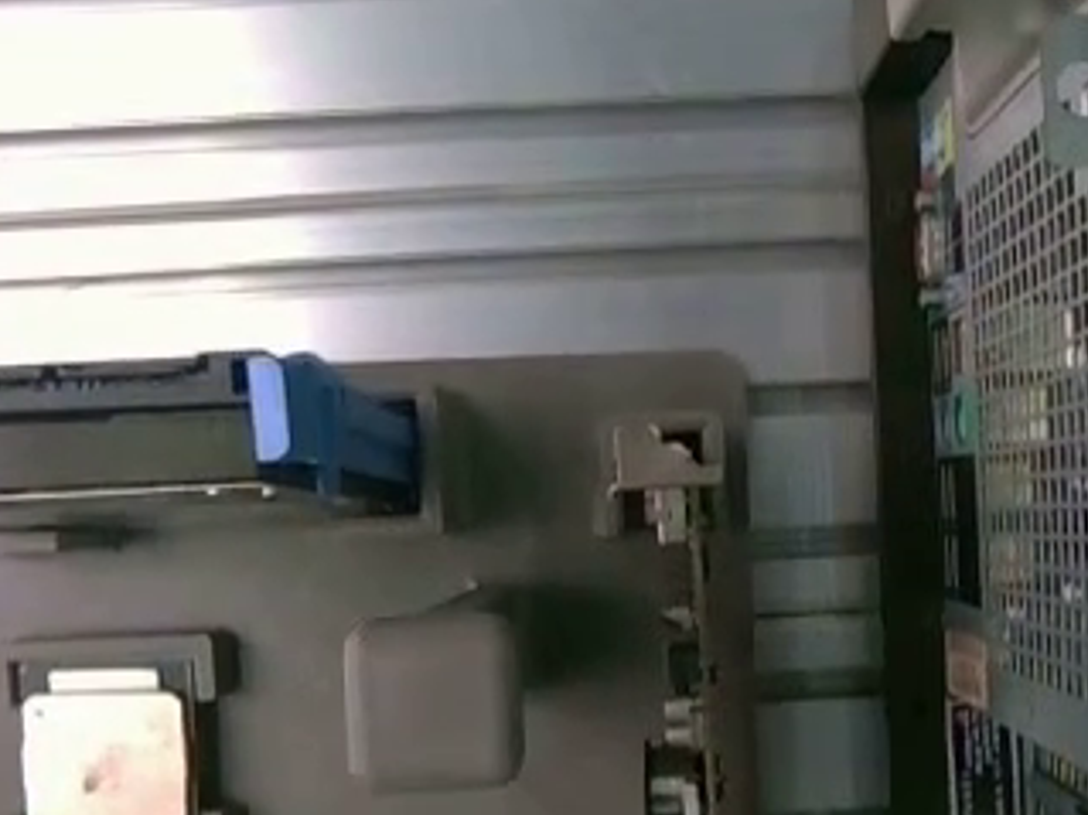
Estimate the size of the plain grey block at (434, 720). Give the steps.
True span ~ 3.0 cm
Edges: (434, 612), (434, 789)
Span in the image = 789 - 612 = 177 px
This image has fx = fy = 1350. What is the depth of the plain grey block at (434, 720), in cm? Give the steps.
Distance = focal length * true span / span in the image = 1350 * 3.0 / 177 = 22.9 cm
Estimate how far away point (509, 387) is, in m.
0.365
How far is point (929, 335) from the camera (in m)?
0.355
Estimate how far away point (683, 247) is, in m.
0.370
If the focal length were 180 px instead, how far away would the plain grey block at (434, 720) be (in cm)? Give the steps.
Distance = focal length * true span / span in the image = 180 * 3.0 / 177 = 3.1 cm
